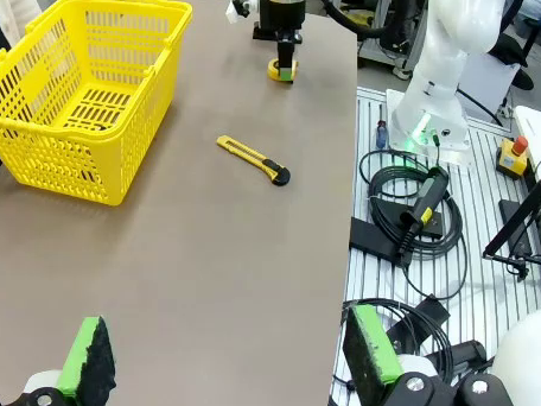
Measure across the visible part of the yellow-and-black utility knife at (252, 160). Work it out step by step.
True size ~ 14.5 cm
Endpoints: (217, 140), (289, 181)
Apparent size = sqrt((289 - 217)**2 + (181 - 140)**2) = 83 px
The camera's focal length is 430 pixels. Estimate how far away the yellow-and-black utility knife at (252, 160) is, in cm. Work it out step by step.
Distance = focal length * true size / apparent size = 430 * 14.5 / 83 = 75.1 cm
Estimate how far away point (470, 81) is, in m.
1.986
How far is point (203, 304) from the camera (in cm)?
55.7
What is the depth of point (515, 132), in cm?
101.1
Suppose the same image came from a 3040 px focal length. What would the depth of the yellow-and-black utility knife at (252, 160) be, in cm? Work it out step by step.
Distance = focal length * true size / apparent size = 3040 * 14.5 / 83 = 531.1 cm
